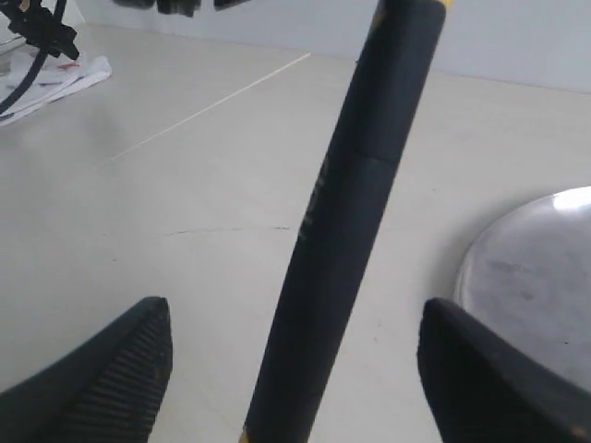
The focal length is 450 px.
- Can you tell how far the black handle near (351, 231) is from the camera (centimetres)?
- About 9.4 centimetres.
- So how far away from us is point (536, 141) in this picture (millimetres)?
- It's about 448 millimetres away.
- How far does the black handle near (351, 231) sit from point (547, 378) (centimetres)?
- 4.3 centimetres or so.
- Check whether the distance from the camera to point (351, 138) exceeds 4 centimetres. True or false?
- True
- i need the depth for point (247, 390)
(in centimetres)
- Somewhere near 30.7 centimetres.
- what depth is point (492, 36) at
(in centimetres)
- Maybe 57.1 centimetres.
